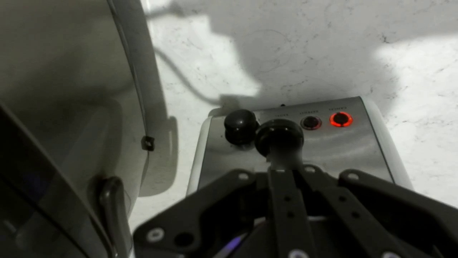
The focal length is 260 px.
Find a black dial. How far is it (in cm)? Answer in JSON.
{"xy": [239, 125], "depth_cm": 20.1}
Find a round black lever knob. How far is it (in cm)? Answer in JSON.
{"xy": [279, 130], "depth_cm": 16.4}
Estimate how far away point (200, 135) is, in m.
0.230
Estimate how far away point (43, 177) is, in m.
0.114
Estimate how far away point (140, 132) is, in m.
0.225
